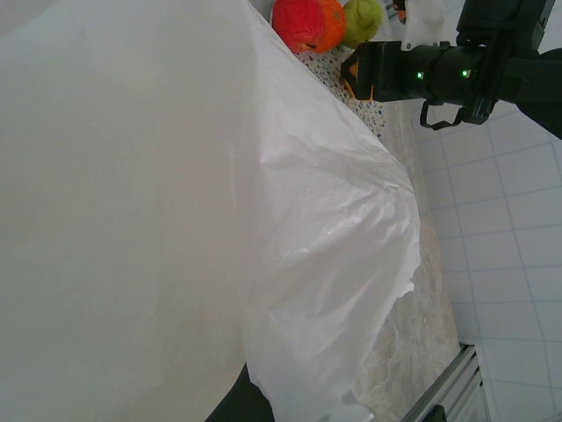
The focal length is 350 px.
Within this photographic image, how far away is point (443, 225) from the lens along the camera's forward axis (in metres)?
0.711

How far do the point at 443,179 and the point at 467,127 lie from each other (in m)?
0.111

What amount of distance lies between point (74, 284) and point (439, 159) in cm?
69.2

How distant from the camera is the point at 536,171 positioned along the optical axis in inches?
23.64

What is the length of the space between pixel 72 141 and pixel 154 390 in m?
0.182

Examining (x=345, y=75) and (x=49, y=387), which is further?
(x=345, y=75)

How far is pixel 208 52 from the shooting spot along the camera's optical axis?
33.5 centimetres

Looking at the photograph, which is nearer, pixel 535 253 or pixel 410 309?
pixel 410 309

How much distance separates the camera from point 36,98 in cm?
22.2

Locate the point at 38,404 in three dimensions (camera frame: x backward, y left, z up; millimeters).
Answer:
(-195, 139, -110)

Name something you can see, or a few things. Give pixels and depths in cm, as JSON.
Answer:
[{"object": "metal rail", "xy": [448, 387], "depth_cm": 57.2}]

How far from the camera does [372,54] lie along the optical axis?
403 millimetres

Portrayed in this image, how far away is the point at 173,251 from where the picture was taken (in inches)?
10.69

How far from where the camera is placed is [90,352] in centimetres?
21.8

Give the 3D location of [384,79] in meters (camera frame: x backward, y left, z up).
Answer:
(-0.401, -0.122, 0.156)

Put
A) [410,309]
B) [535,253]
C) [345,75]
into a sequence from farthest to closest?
[535,253] → [410,309] → [345,75]

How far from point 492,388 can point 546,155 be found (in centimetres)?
45.7

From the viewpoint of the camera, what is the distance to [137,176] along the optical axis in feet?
0.864
